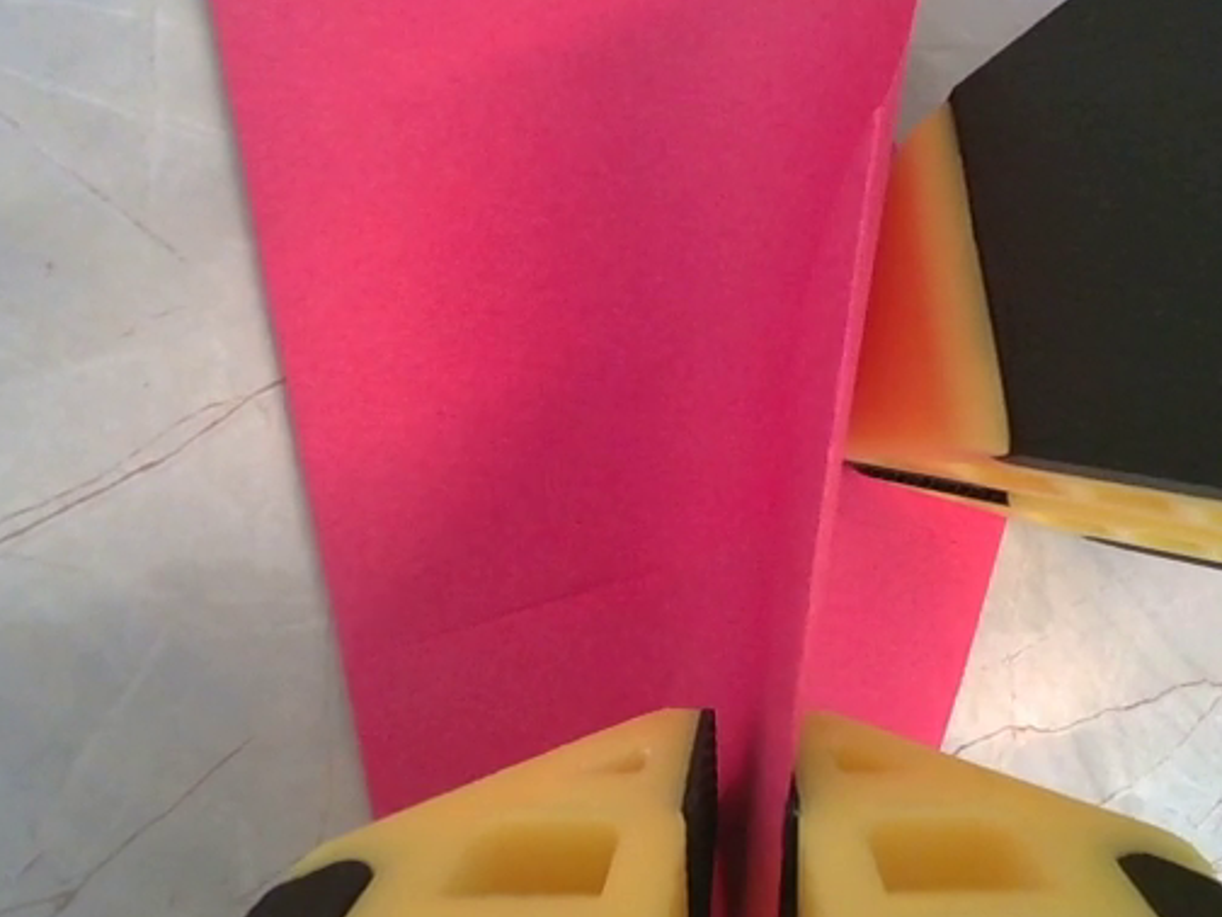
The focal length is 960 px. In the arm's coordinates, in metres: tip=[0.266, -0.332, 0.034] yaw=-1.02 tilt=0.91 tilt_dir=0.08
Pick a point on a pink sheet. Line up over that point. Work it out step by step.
Pink sheet: at (566, 115)
Spot straight below the gripper: (741, 759)
Error right in the picture ~ -0.018 m
Error up in the picture ~ 0.076 m
Picture right, in the arm's axes = (cos(yaw), sin(yaw)) = (cos(-1.02), sin(-1.02)) = (0.523, -0.852)
Picture up, in the arm's axes = (-sin(yaw), cos(yaw)) = (0.852, 0.523)
Move = error right * picture right + error up * picture up = -0.018 * (0.523, -0.852) + 0.076 * (0.852, 0.523) = (0.055, 0.055) m
Goal = tip + move = (0.266, -0.332) + (0.055, 0.055) = (0.321, -0.277) m
Distance to move = sqrt(0.055**2 + 0.055**2) = 0.078 m
Lined up before the move (within 0.02 m)? 0.078 >= 0.02, so no
